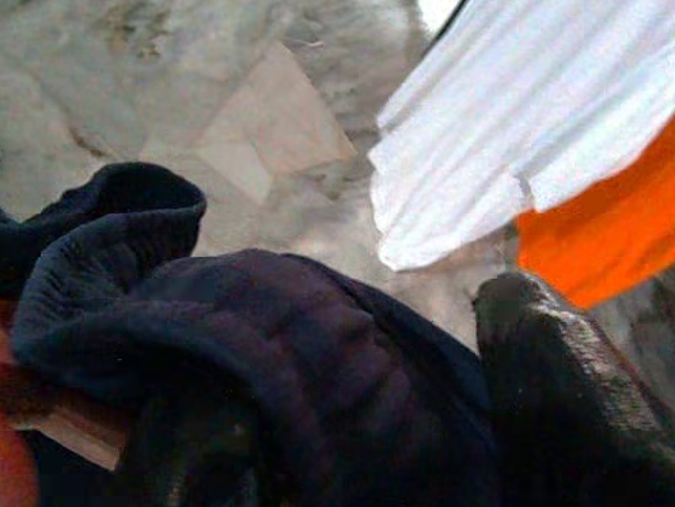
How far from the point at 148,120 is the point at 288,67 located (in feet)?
1.058

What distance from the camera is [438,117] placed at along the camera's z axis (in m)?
0.844

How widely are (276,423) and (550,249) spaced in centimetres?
89.3

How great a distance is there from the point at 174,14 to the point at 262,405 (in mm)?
1198

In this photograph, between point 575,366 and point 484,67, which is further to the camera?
point 484,67

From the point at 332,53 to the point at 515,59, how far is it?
0.577 m

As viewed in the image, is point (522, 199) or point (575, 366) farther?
point (522, 199)

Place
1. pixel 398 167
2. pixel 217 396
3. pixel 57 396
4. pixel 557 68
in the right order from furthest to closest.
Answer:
pixel 398 167 → pixel 557 68 → pixel 57 396 → pixel 217 396

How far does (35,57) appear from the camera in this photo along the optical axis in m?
0.962

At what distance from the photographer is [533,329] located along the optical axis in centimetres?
7.1

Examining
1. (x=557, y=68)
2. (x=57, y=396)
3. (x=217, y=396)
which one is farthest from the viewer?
(x=557, y=68)

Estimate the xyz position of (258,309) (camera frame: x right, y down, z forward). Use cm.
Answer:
(-1.0, 0.7, 7.3)

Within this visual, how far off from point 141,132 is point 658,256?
0.828m

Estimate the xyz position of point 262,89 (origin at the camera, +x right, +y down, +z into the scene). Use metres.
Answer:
(-0.146, -0.319, 1.090)

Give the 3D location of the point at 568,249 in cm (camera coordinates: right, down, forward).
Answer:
(35.8, -0.6, 85.1)

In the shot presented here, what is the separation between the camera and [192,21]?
111.5 centimetres

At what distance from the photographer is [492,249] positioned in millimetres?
1078

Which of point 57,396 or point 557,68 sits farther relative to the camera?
point 557,68

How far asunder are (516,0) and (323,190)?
0.456 m

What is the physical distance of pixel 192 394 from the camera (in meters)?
0.063

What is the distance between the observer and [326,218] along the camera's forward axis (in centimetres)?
99.2

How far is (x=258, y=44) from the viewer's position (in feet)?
3.769

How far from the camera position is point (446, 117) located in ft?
2.728
